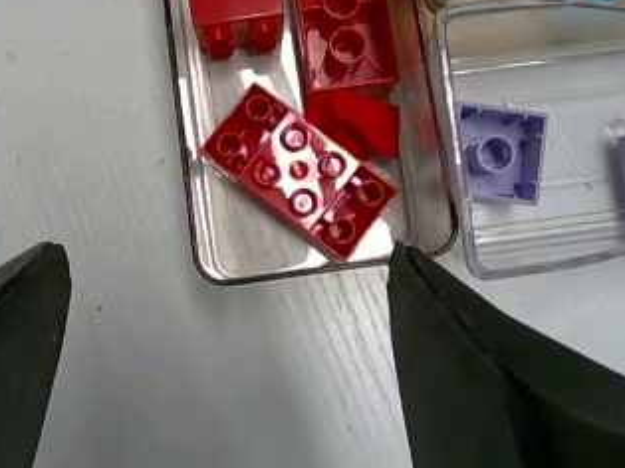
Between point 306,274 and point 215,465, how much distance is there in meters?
0.075

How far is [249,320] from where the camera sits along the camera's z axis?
284 millimetres

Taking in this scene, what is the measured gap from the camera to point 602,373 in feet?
0.303

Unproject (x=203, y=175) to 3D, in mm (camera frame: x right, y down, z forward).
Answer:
(-41, -22, 286)

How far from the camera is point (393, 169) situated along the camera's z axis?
0.951ft

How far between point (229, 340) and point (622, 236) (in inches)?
5.78

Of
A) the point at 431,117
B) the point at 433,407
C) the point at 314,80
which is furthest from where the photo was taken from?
the point at 314,80

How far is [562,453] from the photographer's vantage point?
7.1cm

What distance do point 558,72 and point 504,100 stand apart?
0.077 feet

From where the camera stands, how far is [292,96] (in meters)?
0.289

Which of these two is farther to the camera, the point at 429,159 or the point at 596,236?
the point at 596,236

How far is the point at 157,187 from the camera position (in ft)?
0.935

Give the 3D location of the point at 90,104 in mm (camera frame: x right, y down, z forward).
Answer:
(-84, -49, 285)

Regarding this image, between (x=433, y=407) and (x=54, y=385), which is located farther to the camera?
(x=54, y=385)

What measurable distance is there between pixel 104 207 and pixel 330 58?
99 mm

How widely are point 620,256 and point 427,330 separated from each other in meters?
0.198

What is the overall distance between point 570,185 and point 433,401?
197 millimetres

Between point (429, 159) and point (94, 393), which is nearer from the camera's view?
point (429, 159)

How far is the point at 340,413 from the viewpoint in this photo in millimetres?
284

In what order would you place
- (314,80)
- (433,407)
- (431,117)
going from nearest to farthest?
1. (433,407)
2. (431,117)
3. (314,80)

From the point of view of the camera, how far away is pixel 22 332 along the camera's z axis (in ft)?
0.405

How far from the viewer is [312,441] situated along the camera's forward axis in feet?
0.929

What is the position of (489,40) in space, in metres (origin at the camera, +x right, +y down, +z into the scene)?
(0.061, -0.067, 0.269)
